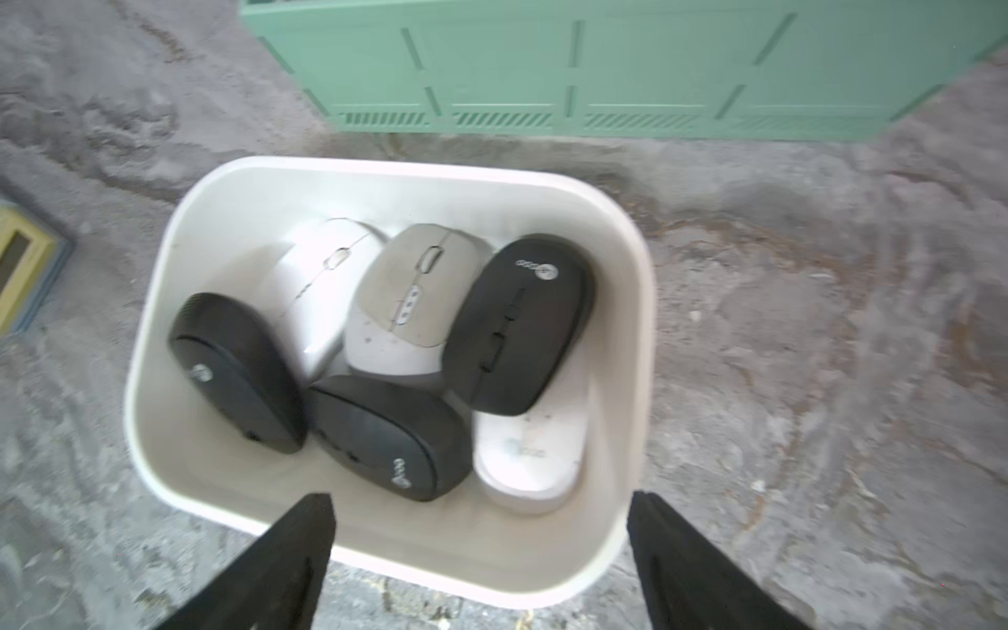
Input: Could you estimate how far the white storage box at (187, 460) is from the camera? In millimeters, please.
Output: Somewhere near 183 millimeters.
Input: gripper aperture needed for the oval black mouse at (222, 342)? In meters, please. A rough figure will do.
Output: Looks like 0.05 meters.
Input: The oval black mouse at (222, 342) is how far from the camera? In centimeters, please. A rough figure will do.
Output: Its depth is about 18 centimeters.
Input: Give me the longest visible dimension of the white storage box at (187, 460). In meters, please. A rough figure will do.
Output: Around 0.25 meters long.
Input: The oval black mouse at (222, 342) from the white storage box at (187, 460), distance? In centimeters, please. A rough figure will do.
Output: I'd say 6 centimeters.
